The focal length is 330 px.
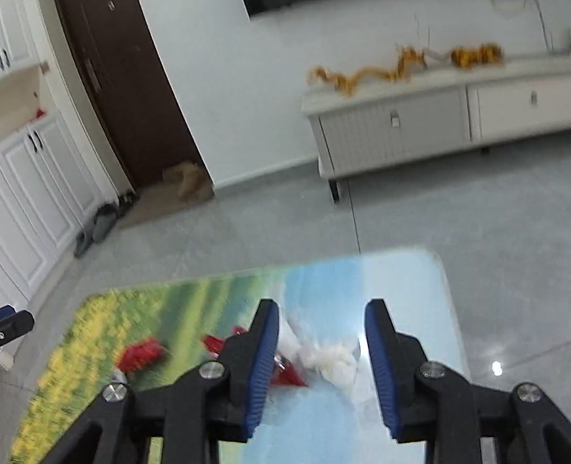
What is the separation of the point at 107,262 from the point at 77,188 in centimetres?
76.3

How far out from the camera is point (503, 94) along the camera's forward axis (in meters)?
0.99

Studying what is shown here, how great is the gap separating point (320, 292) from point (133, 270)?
139.8cm

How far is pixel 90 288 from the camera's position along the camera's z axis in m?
1.51

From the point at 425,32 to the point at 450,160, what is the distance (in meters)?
0.59

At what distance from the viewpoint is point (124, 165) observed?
2331mm

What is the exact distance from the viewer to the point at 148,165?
2314mm

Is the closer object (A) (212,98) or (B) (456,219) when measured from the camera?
(B) (456,219)

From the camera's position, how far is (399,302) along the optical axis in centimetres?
29.6

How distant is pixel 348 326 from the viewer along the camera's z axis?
0.30 metres

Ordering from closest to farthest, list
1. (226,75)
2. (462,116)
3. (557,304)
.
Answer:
(557,304) → (462,116) → (226,75)

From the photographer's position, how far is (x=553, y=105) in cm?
96.6

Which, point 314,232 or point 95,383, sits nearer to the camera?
point 95,383

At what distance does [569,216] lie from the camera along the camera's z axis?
2.622 feet

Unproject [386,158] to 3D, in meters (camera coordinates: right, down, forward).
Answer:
(0.389, -0.285, 1.209)

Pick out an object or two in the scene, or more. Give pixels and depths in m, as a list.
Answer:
- white tissue (335, 355): 0.255 m
- red wrapper (143, 355): 0.333 m
- red bag (287, 373): 0.263 m

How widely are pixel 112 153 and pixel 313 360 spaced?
2478mm

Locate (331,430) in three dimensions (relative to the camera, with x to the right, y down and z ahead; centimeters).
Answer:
(3.2, 15.5, 22.2)
